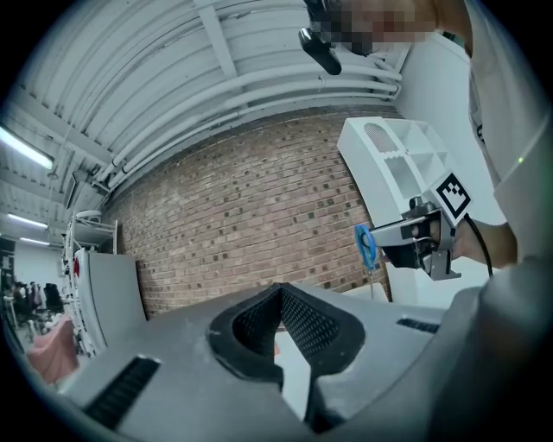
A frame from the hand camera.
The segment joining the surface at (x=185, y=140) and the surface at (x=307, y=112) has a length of 1329 mm.
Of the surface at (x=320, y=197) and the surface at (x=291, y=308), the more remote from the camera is the surface at (x=320, y=197).
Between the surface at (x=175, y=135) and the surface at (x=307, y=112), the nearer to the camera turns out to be the surface at (x=175, y=135).
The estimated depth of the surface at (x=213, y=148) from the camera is 1101 mm.
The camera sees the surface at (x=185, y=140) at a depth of 1114 mm.
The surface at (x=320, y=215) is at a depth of 864 mm.
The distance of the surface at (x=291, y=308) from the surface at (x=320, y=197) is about 886 mm.
